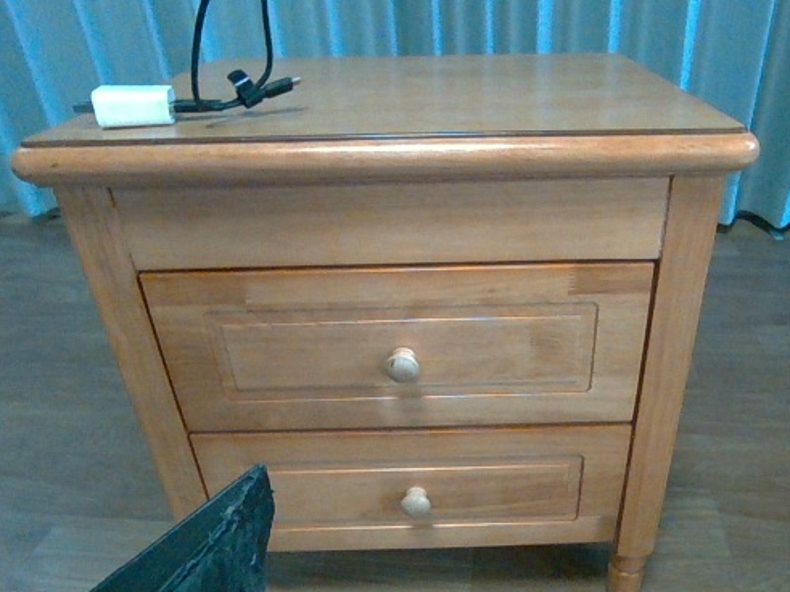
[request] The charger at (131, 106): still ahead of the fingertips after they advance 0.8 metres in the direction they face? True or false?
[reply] False
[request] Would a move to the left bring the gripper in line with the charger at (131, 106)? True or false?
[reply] True
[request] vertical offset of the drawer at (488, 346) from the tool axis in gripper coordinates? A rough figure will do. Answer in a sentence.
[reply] In gripper coordinates, the vertical correction needed to align with the drawer at (488, 346) is 0.18 metres down.
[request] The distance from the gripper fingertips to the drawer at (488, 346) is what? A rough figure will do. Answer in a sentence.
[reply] From the end effector fingertips to the drawer at (488, 346) it is 0.38 metres.
